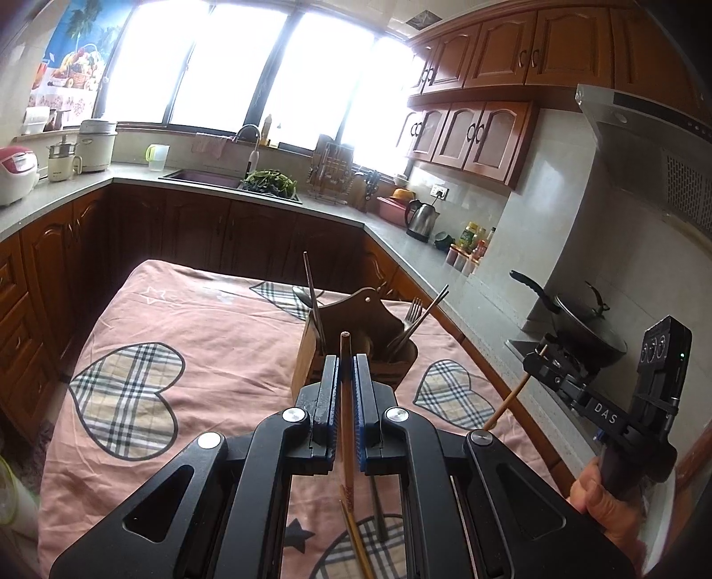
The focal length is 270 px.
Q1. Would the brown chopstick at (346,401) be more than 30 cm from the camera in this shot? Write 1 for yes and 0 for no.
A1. 0

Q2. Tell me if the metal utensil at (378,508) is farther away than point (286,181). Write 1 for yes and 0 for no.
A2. 0

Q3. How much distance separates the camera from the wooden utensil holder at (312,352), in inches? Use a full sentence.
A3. The distance between the lens and the wooden utensil holder at (312,352) is 12.6 in.

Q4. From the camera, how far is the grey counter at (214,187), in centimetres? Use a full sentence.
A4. Measured from the camera, the grey counter at (214,187) is 119.4 cm away.

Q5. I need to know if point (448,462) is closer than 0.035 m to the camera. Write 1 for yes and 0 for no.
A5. 0

